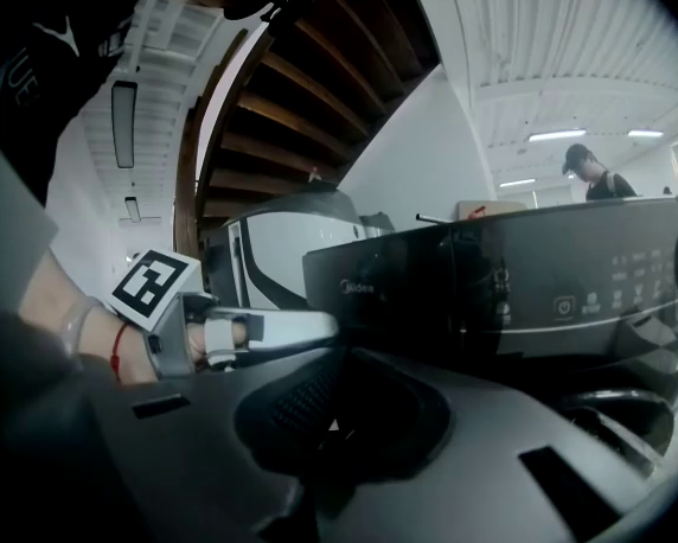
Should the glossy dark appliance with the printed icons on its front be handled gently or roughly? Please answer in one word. Gently
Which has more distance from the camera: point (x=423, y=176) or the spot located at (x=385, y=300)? point (x=423, y=176)
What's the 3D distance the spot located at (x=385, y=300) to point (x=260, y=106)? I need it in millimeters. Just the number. 1329
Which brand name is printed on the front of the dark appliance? Midea
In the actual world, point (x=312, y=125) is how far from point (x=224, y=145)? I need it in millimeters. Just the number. 697
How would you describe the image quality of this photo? The image is soft and slightly blurry, with strong wide-angle distortion and dark edges.
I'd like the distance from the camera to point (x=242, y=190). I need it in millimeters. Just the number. 1231
